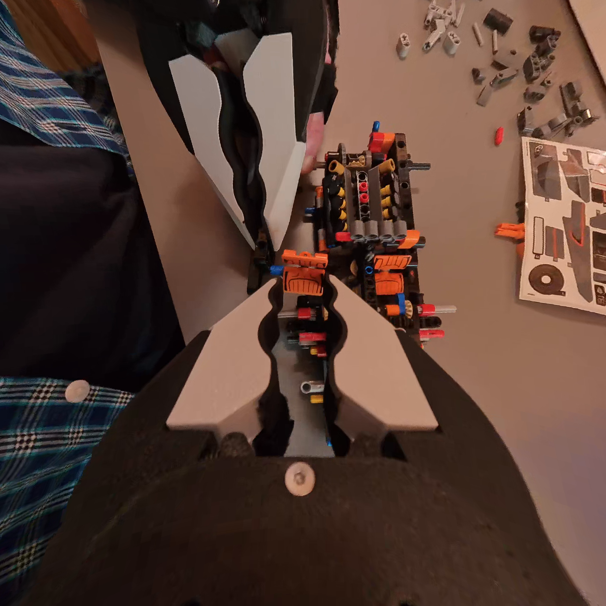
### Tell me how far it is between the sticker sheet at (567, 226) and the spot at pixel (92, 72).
493 mm.

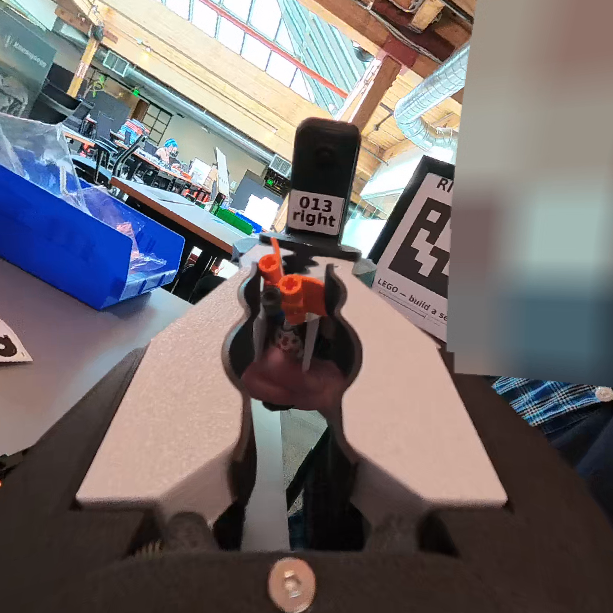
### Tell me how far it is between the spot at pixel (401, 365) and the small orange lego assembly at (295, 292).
63 mm.

